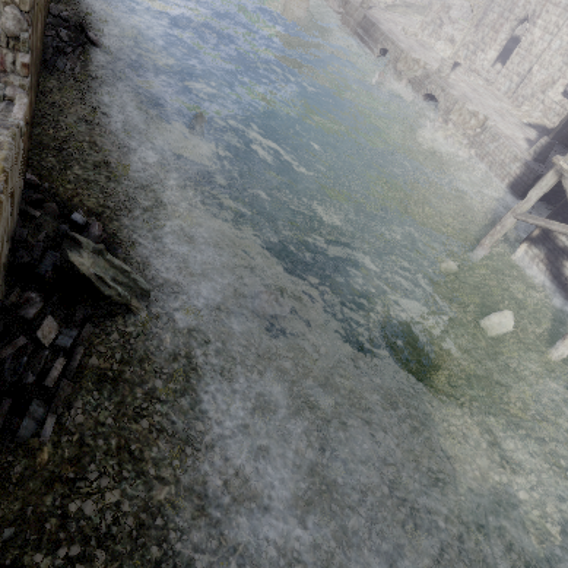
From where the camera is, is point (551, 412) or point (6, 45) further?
point (551, 412)

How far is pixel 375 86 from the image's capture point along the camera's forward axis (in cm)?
3229

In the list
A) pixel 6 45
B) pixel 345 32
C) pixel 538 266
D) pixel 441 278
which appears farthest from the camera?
pixel 345 32

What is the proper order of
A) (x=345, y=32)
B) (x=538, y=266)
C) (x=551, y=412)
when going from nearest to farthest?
(x=551, y=412)
(x=538, y=266)
(x=345, y=32)

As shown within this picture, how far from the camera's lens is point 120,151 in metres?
15.8

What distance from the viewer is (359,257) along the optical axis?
58.2ft

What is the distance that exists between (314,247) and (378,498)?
858 cm

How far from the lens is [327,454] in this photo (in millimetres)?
11237

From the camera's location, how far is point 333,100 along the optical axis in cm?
2851

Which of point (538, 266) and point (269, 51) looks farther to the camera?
point (269, 51)

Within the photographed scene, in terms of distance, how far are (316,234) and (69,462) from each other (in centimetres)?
1206

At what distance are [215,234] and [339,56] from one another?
85.7 feet

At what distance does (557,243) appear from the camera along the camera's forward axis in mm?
19953

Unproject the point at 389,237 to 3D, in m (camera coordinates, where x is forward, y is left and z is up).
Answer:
(19.46, -4.07, 1.97)

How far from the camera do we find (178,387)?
409 inches

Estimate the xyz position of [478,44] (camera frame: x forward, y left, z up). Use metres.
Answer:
(36.21, -14.34, 18.15)

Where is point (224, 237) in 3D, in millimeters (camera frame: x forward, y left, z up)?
(15410, 2058, 1607)

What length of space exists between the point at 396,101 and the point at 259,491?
28.0 metres

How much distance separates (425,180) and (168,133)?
514 inches

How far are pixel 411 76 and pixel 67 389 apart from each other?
32598 millimetres

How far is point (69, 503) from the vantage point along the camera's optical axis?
24.8ft

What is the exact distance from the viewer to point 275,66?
29668 mm

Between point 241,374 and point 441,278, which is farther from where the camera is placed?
point 441,278
